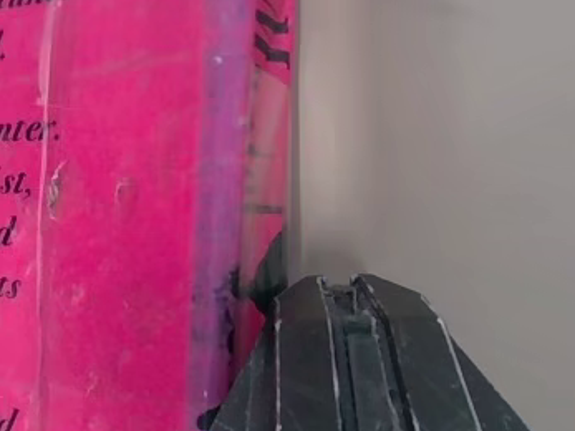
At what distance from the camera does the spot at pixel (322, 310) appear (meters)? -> 0.075 meters
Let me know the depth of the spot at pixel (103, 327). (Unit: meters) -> 0.092 meters
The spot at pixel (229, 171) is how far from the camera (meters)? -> 0.085 meters
